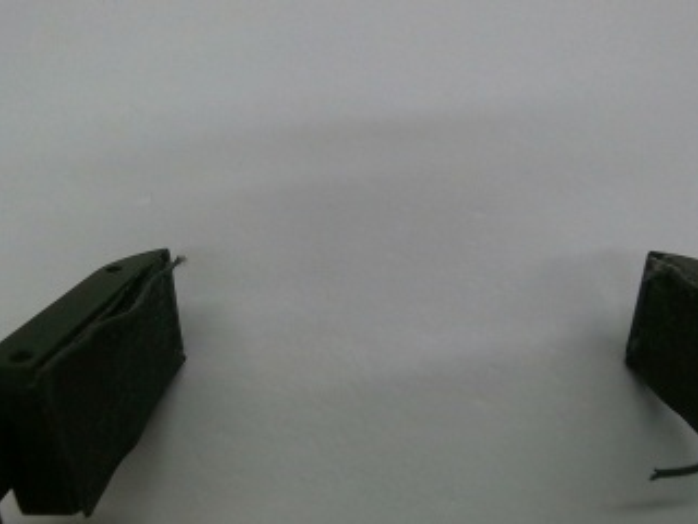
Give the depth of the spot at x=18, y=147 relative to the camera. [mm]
Depth: 156 millimeters.
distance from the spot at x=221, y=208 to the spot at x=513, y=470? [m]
My estimate is 0.109 meters.
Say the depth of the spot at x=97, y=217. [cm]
Approximately 14.6 centimeters.
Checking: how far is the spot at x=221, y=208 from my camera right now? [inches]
Around 5.7 inches.
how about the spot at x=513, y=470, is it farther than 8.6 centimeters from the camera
yep
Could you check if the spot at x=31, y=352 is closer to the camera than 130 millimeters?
yep
